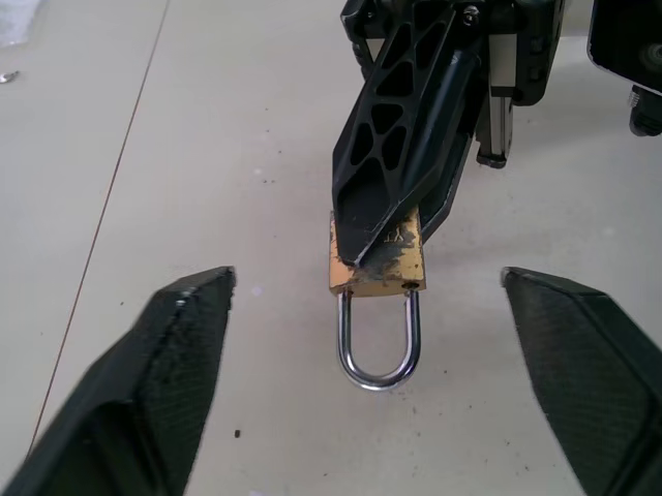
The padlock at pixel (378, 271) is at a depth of 10 cm.
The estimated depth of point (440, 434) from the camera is 16 cm.
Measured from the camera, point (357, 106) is 12 cm away.
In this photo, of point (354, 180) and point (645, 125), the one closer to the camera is point (354, 180).
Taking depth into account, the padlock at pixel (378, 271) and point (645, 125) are 11 cm apart.
